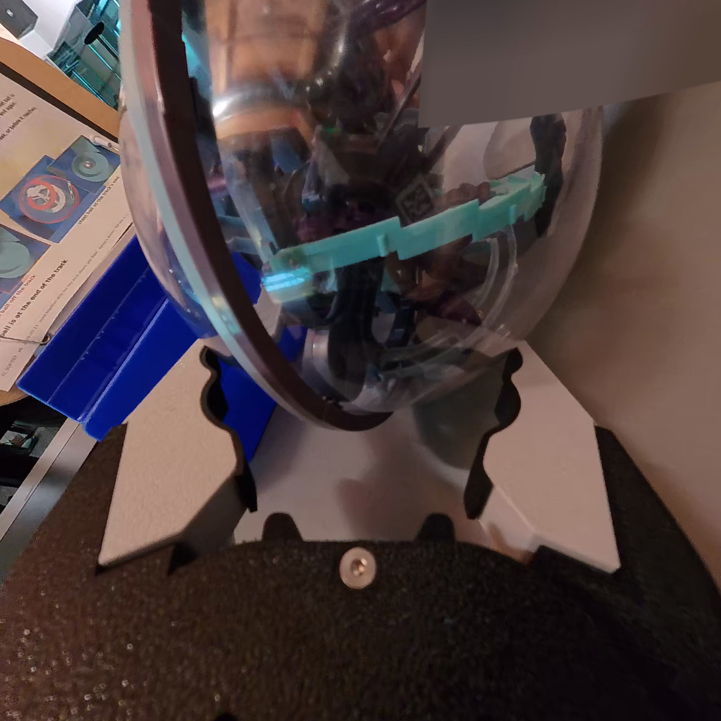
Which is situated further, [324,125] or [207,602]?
[324,125]

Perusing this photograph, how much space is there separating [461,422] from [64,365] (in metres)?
0.344

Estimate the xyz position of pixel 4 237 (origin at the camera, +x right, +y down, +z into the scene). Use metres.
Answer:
(-0.332, -0.114, 0.282)

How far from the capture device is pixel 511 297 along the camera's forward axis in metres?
0.092

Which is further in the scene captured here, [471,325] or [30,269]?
[30,269]

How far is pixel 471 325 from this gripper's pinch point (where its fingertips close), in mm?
70

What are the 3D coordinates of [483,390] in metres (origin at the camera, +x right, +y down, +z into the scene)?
(0.062, 0.015, 0.154)

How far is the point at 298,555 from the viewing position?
52 millimetres

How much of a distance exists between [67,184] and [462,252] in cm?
43.2

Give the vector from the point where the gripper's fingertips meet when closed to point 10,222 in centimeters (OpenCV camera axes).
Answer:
(-33.2, -11.7, 13.4)

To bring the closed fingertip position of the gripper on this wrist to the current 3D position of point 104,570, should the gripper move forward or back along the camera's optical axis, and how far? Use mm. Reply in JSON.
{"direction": "back", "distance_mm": 99}

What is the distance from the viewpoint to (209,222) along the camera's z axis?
0.206 ft

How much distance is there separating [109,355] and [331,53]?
34.2 cm

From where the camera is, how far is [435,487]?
14.3 cm

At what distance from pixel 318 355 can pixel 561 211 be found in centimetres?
8.3

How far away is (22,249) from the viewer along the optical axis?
0.286 metres

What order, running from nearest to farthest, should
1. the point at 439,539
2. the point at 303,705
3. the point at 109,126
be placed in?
1. the point at 303,705
2. the point at 439,539
3. the point at 109,126

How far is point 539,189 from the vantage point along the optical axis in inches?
3.21

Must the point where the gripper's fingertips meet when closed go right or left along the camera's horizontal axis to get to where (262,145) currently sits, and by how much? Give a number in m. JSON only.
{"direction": "left", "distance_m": 0.021}

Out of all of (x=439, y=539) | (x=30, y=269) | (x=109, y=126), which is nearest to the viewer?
(x=439, y=539)

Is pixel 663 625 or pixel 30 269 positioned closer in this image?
pixel 663 625

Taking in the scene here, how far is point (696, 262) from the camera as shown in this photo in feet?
0.437

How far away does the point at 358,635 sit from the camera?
0.043 metres

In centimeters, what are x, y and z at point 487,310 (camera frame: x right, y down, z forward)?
(3.8, -1.5, 9.1)

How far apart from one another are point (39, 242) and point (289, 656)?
42.2 centimetres

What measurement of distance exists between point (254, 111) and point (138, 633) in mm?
94

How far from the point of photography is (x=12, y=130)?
0.984 ft
